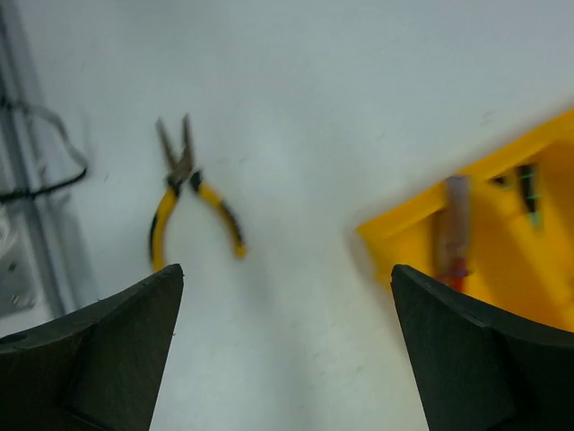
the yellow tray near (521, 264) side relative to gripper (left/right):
right
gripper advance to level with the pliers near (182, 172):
16.8 centimetres
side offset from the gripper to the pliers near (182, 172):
9.7 centimetres left
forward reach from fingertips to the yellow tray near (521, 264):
10.0 centimetres
